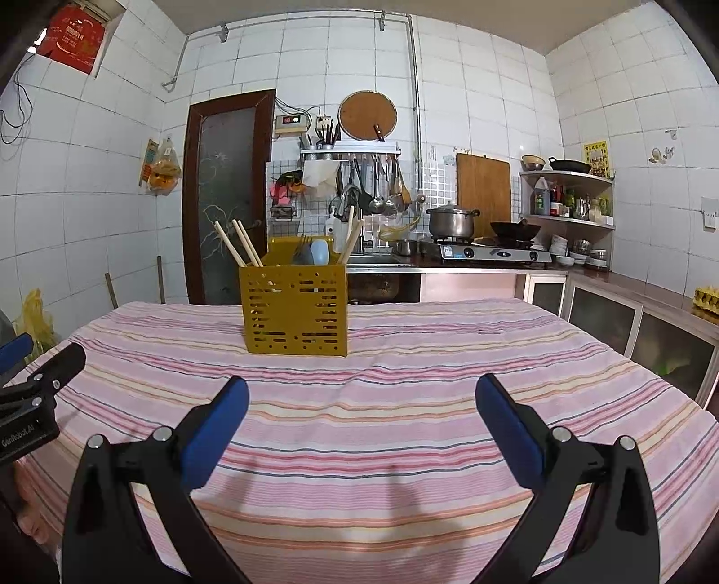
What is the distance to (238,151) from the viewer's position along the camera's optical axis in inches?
59.04

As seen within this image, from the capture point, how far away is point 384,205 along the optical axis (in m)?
1.54

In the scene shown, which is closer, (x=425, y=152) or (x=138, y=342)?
(x=138, y=342)

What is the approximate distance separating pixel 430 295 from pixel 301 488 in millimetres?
1136

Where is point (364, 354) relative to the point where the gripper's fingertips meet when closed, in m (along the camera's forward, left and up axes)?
(0.257, -0.005, -0.047)

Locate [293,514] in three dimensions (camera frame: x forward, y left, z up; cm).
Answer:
(14.0, 4.5, -14.9)

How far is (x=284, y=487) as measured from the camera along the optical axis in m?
0.16

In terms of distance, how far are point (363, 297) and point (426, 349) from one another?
884mm

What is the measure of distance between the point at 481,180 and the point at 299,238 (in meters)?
1.65

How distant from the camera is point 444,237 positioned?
134.4 centimetres

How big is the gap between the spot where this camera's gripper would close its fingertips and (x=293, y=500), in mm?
122

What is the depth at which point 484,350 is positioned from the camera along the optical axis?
378 mm

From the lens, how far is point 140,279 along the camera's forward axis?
1.39m

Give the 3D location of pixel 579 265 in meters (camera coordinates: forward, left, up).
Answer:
(1.479, -1.524, 0.204)

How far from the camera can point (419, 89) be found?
1.46m

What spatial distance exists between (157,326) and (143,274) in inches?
56.30

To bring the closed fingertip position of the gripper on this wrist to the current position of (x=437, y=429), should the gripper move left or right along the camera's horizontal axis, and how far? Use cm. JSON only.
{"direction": "right", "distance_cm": 7.0}

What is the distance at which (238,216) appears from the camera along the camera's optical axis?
1611mm

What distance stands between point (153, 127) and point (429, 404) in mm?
2215

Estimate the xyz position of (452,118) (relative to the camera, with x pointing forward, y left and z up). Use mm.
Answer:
(1532, -626, 1197)

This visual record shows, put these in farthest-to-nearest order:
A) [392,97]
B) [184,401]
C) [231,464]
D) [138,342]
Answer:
[392,97], [138,342], [184,401], [231,464]

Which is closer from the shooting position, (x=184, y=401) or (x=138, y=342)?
(x=184, y=401)

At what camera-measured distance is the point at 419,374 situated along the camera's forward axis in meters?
0.33

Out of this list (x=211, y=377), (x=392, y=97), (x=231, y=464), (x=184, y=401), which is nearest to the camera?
(x=231, y=464)

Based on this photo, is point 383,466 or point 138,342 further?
point 138,342

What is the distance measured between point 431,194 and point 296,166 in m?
0.85

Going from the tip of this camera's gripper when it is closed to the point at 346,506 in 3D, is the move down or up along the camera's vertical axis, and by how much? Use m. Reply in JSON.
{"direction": "down", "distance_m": 0.109}
